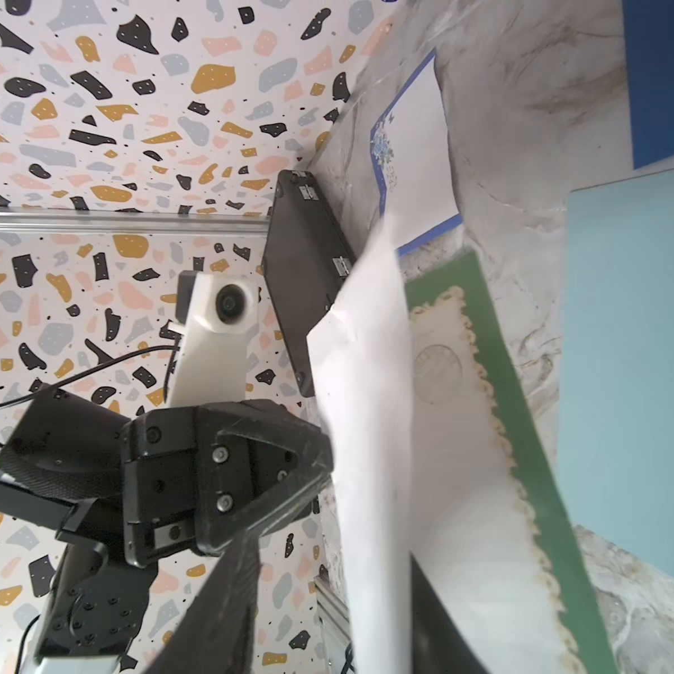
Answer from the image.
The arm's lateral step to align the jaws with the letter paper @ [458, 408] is 4.5 cm to the right.
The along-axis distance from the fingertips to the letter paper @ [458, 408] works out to 3.9 cm.
